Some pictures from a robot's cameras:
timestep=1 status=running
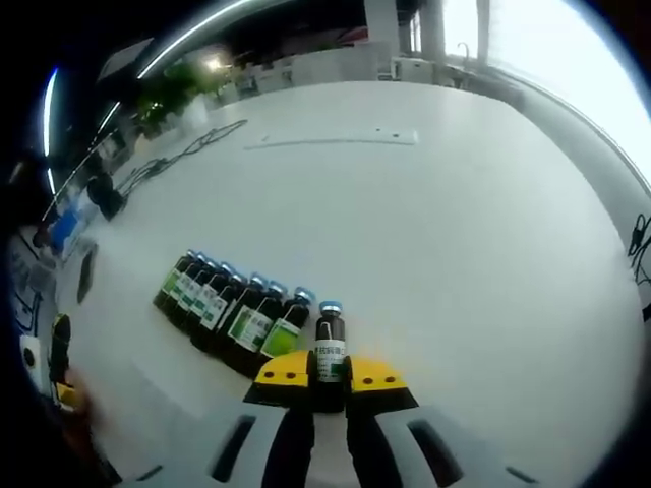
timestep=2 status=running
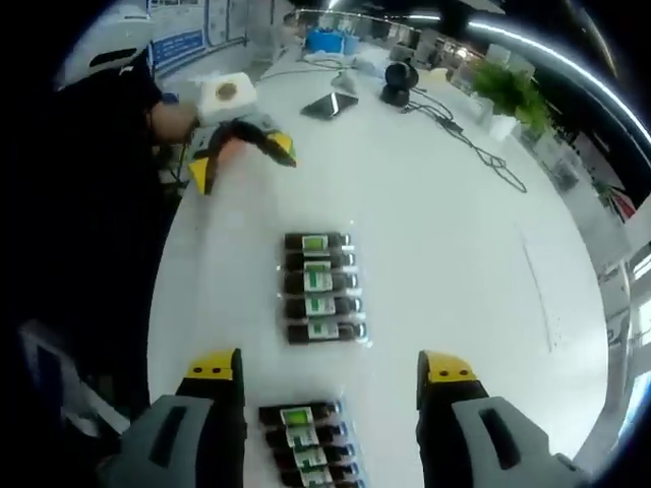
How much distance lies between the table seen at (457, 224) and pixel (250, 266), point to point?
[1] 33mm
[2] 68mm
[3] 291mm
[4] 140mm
3
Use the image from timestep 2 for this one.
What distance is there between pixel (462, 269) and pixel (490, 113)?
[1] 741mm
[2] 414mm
1
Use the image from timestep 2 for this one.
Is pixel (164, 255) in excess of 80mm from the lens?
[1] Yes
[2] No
1
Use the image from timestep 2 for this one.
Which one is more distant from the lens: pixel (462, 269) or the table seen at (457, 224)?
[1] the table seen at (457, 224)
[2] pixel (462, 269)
1
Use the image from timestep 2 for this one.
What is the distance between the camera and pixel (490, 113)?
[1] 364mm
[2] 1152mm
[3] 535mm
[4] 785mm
3
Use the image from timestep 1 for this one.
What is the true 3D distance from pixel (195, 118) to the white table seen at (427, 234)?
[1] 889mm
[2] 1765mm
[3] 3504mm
1
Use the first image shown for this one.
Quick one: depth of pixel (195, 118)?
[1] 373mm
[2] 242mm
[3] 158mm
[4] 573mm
4
